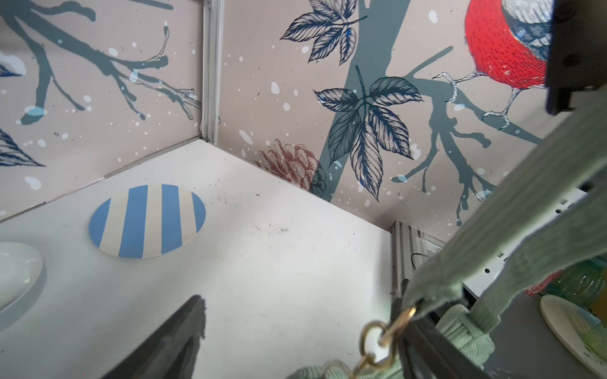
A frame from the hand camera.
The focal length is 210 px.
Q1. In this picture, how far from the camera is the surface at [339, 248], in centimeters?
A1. 53.9 centimeters

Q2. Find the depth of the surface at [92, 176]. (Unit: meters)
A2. 0.518 meters

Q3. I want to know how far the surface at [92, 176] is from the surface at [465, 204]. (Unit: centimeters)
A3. 98.3 centimeters

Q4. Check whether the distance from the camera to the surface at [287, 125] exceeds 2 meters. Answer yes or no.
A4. no

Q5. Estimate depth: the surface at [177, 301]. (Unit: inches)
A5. 13.8 inches

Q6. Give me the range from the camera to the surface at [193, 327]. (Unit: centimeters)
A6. 8.4 centimeters

